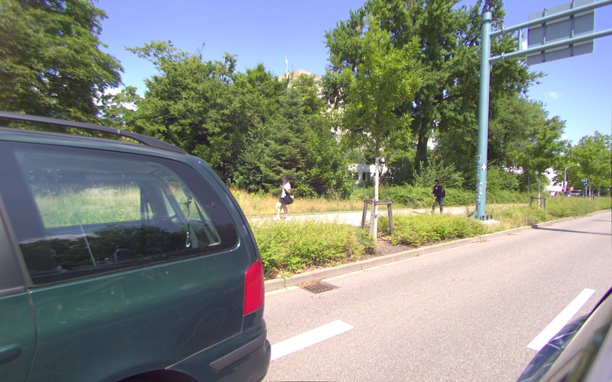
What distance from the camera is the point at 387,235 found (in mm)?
8699

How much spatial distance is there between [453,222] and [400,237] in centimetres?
250

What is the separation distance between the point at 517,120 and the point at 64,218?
3690cm

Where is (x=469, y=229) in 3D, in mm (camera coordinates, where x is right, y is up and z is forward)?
(5076, -1229, 9565)

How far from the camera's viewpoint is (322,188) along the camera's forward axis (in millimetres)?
18951

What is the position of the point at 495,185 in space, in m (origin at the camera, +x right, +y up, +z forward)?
(17.29, 0.15, 28.23)

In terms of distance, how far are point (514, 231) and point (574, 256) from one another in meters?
4.19

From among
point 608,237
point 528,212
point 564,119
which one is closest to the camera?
point 608,237

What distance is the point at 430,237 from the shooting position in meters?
8.41

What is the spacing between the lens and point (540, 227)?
12.9m

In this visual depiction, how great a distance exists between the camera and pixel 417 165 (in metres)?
25.8

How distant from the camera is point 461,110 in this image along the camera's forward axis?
2241 centimetres

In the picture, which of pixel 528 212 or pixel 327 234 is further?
pixel 528 212

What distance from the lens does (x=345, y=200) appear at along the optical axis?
1951 centimetres

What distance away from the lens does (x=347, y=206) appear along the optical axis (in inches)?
628

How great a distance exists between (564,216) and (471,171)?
783 cm

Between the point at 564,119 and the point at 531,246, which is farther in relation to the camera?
the point at 564,119

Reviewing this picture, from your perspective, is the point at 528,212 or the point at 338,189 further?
the point at 338,189

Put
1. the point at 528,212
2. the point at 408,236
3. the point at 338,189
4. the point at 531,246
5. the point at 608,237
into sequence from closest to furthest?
the point at 408,236, the point at 531,246, the point at 608,237, the point at 528,212, the point at 338,189

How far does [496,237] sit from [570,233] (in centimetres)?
345

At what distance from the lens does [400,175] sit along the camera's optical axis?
26052mm

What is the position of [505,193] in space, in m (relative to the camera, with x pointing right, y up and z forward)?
(18.15, -0.49, 28.16)

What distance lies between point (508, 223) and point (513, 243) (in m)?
3.27
